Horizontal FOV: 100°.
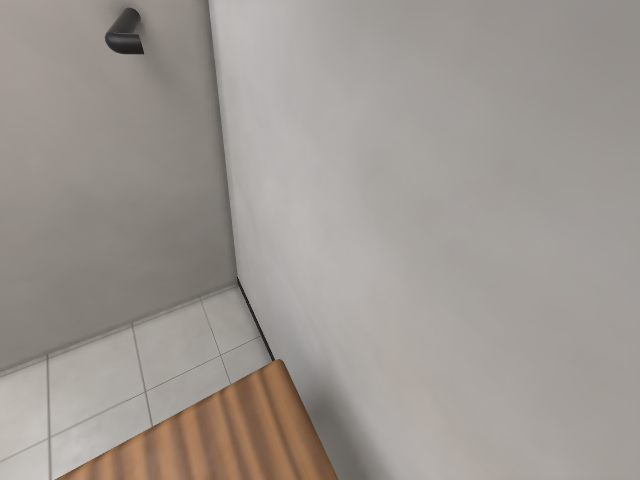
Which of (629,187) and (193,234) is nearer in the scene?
(629,187)

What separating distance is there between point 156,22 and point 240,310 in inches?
45.10

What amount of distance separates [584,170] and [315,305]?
471mm

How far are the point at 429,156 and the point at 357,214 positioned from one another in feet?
0.412

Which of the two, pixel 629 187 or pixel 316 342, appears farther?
pixel 316 342

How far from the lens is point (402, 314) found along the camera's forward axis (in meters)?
0.318

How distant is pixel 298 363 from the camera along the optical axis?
0.835m

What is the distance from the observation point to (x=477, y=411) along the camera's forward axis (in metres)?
0.263

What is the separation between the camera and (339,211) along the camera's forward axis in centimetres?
36.7

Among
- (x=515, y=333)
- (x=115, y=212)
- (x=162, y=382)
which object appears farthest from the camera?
(x=162, y=382)

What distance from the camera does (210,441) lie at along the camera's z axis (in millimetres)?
407

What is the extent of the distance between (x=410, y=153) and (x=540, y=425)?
245 mm

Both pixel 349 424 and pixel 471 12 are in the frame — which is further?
pixel 349 424

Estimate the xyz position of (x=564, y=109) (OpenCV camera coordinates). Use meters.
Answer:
(0.132, -0.071, 0.144)

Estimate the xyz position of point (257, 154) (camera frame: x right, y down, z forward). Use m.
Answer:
(-0.136, -0.186, 0.579)

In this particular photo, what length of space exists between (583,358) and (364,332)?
0.878 feet

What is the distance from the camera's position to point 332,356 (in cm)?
56.1

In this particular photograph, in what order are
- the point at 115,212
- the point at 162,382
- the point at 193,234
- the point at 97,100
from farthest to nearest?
the point at 162,382
the point at 193,234
the point at 115,212
the point at 97,100

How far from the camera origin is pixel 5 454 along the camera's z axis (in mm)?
902

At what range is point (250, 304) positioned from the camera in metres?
1.315

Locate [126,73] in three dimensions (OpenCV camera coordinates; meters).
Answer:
(-0.414, -0.356, 0.571)

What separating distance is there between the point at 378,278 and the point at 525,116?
22.1cm

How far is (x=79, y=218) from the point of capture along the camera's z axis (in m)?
0.749
